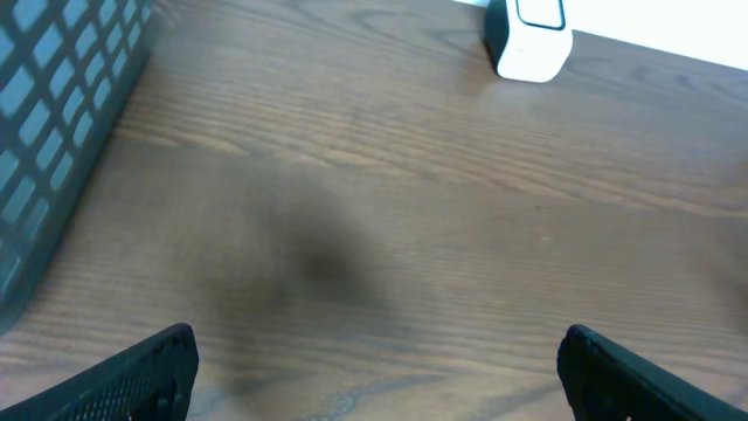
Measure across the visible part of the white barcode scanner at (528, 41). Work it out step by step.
Real size ≈ 10.5 cm
Edges: (486, 41), (572, 41)
Size in the image = 572 − 486 = 86 px
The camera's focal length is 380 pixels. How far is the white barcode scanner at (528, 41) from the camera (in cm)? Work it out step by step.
Distance from the camera = focal length × real size / size in the image = 380 × 10.5 / 86 = 46.4 cm
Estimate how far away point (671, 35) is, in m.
0.628
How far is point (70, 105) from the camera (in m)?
0.242
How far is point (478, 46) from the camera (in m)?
0.523
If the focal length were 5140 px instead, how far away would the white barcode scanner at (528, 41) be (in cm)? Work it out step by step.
Distance from the camera = focal length × real size / size in the image = 5140 × 10.5 / 86 = 627.6 cm
